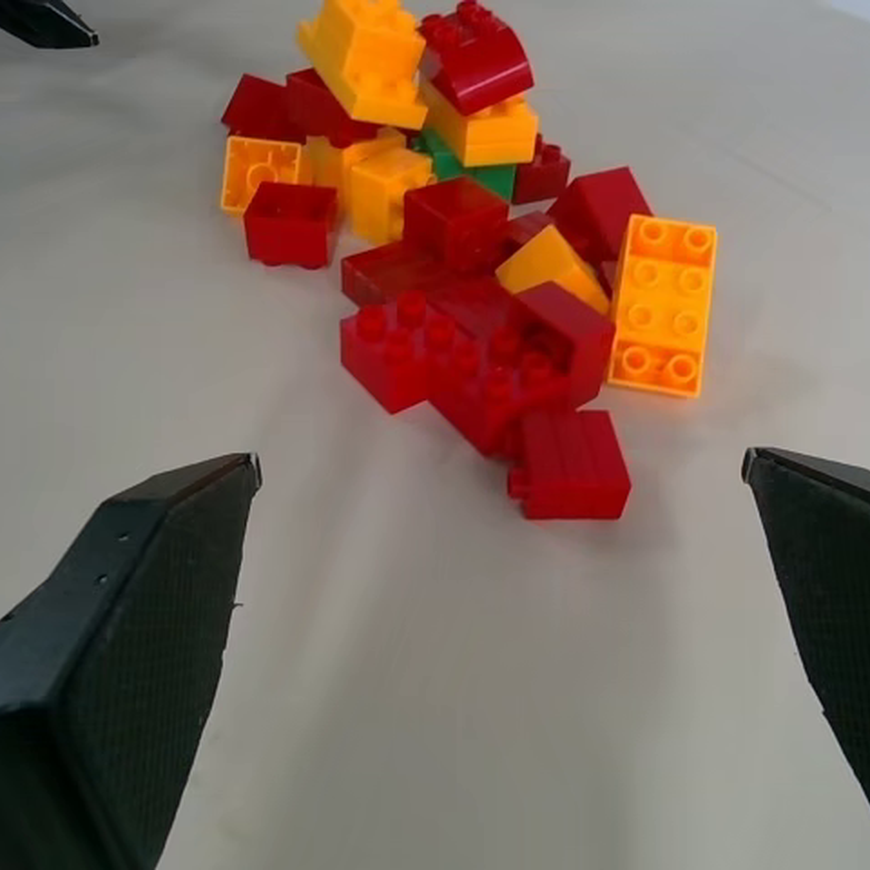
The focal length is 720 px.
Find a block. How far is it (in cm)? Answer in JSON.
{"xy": [473, 62], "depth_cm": 27.7}
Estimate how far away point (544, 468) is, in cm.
20.0
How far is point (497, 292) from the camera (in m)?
0.259
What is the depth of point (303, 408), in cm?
23.1
